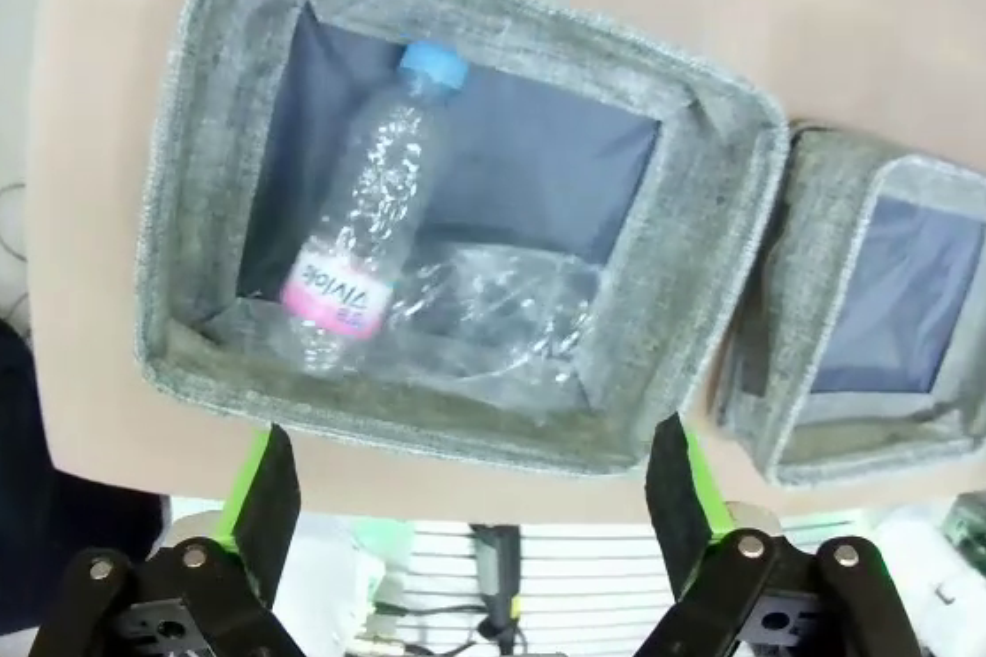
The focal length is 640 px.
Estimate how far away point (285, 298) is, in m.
0.308
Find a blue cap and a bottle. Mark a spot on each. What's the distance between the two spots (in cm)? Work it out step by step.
Blue cap: at (431, 59), depth ≈ 30.8 cm
Bottle: at (335, 294), depth ≈ 30.7 cm
Gap in the image plane ≈ 12.6 cm
Depth gap = 30.8 − 30.7 = 0.1 cm
Distance = √(gap in the image plane² + depth gap²) = √(12.6² + 0.1²) = 12.6 cm
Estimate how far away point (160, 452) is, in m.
0.397
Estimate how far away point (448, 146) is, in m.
0.339
